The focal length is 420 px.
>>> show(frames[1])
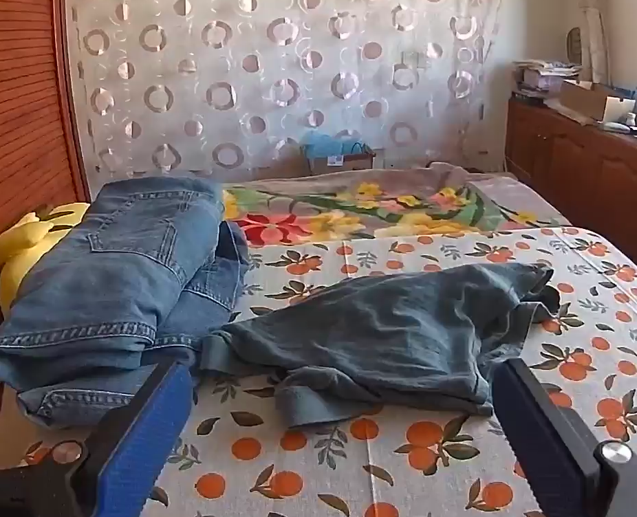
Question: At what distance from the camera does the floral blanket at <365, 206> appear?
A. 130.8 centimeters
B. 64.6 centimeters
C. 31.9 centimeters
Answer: A. 130.8 centimeters

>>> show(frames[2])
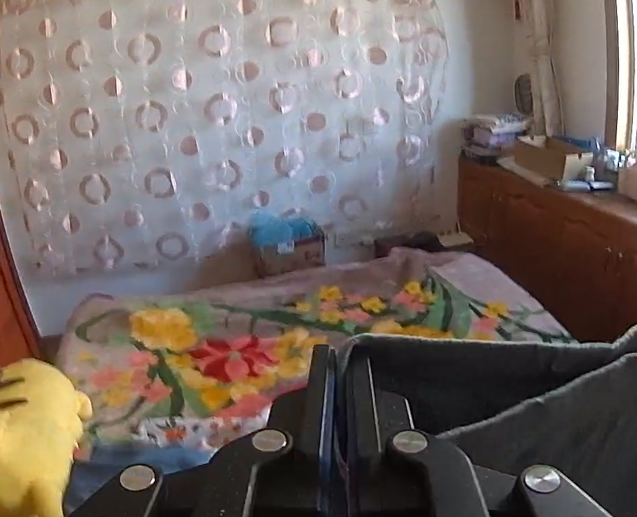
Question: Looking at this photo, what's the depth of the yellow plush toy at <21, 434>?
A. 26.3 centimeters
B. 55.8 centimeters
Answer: B. 55.8 centimeters

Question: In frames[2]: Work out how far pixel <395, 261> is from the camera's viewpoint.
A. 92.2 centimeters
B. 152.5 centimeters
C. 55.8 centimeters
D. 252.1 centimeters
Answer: B. 152.5 centimeters

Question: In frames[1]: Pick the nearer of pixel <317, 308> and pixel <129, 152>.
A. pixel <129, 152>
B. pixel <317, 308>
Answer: B. pixel <317, 308>

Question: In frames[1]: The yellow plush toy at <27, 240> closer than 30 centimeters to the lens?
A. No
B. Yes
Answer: A. No

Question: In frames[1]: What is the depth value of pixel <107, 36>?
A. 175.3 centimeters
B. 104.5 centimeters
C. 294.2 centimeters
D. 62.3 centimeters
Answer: A. 175.3 centimeters

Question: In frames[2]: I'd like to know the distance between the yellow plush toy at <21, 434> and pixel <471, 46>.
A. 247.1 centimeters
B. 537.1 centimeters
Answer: A. 247.1 centimeters

